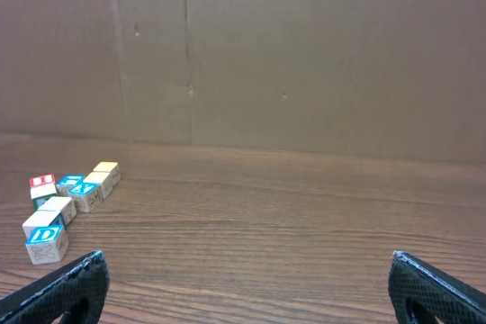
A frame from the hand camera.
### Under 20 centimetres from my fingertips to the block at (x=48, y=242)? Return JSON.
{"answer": false}

